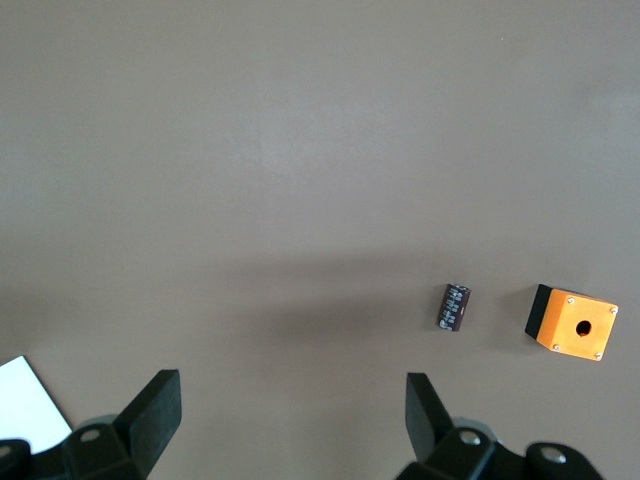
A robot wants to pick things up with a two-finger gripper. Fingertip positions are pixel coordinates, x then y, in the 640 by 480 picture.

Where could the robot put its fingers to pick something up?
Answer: [[436, 327], [465, 282]]

